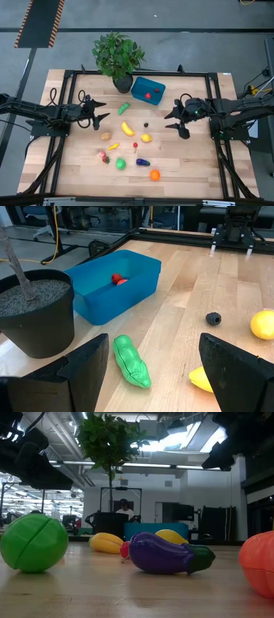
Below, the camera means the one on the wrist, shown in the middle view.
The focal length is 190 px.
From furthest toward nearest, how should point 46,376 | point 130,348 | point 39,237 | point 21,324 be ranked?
point 39,237 → point 130,348 → point 21,324 → point 46,376

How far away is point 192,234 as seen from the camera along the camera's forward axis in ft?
2.305

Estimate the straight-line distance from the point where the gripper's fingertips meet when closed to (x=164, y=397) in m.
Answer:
0.144

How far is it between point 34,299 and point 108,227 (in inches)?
145.23

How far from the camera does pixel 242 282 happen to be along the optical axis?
17.21 inches

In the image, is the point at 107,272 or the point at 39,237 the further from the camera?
the point at 39,237

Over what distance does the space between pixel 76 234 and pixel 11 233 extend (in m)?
1.385

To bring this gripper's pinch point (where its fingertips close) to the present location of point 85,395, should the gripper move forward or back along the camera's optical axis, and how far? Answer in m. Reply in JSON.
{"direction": "back", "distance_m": 0.034}

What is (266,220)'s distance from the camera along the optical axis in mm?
759

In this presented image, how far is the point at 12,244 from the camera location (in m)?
3.355

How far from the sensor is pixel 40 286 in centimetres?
28.5

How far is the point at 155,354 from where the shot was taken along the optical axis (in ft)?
0.904

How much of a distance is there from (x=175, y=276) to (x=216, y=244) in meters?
0.238

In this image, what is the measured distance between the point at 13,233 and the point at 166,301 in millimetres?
4536

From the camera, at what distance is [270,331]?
27.0cm

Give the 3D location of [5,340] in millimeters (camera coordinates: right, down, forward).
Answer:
(-222, 53, 310)

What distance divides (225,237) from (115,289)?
479mm

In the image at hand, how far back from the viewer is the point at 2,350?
290 millimetres

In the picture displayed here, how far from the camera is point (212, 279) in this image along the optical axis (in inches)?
17.98

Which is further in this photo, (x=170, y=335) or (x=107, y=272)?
(x=107, y=272)

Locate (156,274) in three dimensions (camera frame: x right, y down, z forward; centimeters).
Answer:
(4.1, -7.0, 38.3)

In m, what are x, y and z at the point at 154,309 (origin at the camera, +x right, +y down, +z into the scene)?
(0.034, 0.002, 0.363)

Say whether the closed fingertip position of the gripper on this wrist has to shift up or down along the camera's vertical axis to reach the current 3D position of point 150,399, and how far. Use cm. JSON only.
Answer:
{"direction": "down", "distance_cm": 8.8}

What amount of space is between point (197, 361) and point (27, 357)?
0.832 feet

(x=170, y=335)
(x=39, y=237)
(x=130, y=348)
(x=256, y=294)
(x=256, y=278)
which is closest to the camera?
(x=130, y=348)

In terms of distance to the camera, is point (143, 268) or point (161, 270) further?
point (161, 270)

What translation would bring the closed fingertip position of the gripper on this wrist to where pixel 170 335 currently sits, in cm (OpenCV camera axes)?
(4.5, 2.4, 19.6)
